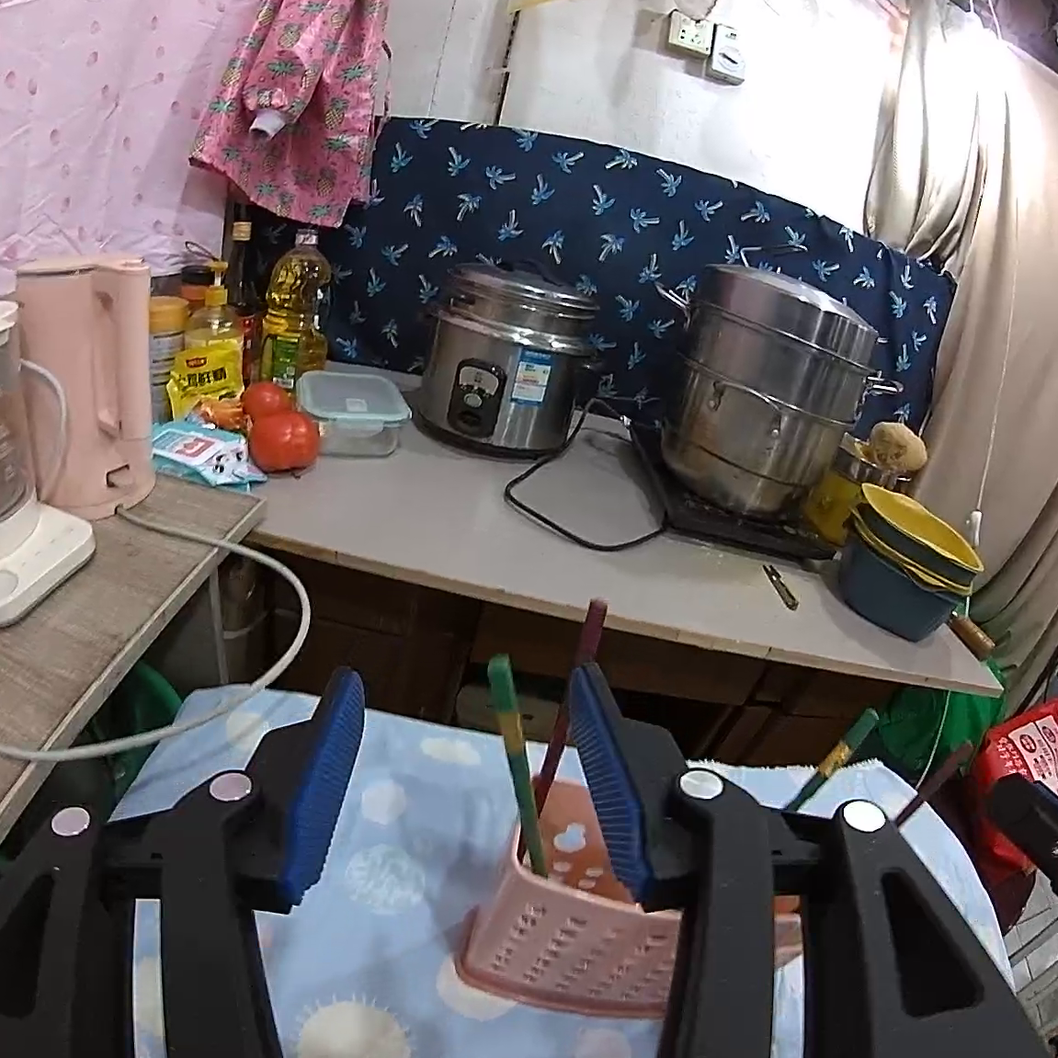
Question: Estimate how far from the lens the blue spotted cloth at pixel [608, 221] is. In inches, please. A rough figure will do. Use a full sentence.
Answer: Seen from the camera, the blue spotted cloth at pixel [608, 221] lies at a depth of 35 in.

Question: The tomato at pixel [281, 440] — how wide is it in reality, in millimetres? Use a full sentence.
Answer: In reality, the tomato at pixel [281, 440] is 87 mm wide.

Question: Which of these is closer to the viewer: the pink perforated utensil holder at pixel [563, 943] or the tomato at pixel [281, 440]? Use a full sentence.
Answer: Comparing the pink perforated utensil holder at pixel [563, 943] with the tomato at pixel [281, 440], the nearer to the camera is the pink perforated utensil holder.

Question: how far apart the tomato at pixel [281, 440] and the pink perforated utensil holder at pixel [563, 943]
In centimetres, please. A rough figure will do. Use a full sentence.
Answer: The tomato at pixel [281, 440] and the pink perforated utensil holder at pixel [563, 943] sit about 60 cm from each other.

